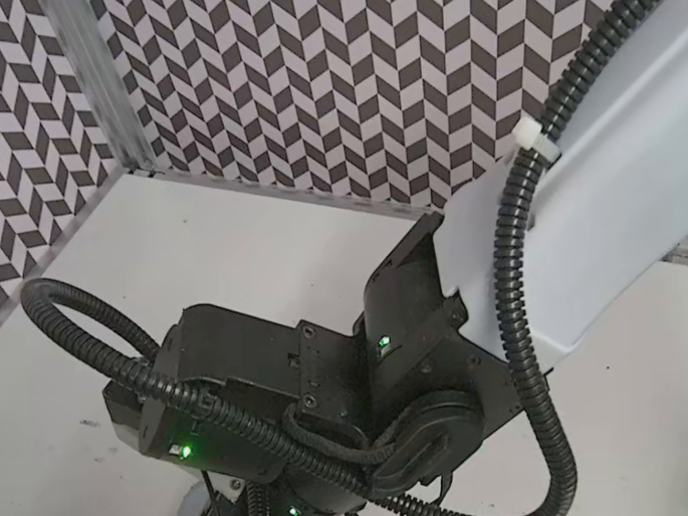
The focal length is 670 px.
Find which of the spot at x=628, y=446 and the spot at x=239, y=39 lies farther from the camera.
The spot at x=239, y=39

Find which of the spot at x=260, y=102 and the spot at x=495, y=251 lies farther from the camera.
The spot at x=260, y=102

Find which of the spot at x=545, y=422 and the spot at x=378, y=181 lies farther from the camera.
The spot at x=378, y=181

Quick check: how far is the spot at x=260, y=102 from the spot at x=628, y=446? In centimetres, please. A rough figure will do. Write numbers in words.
Fifty-four centimetres

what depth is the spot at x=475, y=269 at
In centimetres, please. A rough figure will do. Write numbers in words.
Twenty-five centimetres

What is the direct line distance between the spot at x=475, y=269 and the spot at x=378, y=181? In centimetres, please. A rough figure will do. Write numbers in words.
Sixty centimetres

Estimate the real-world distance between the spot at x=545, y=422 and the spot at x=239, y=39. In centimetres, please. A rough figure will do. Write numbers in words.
Sixty-three centimetres

